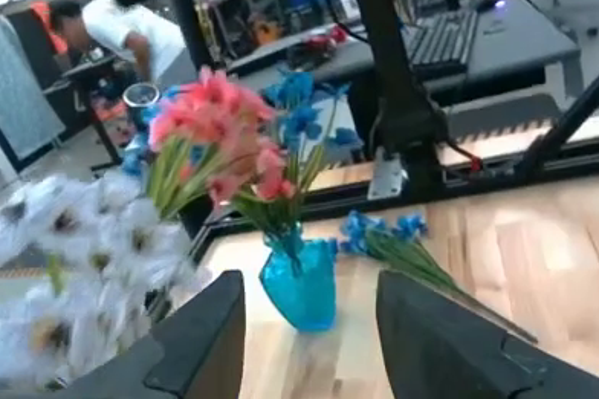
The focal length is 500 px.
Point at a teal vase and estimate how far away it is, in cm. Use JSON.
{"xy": [298, 269], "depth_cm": 54.6}
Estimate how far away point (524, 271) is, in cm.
54.2
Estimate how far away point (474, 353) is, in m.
0.07
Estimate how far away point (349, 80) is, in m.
1.01
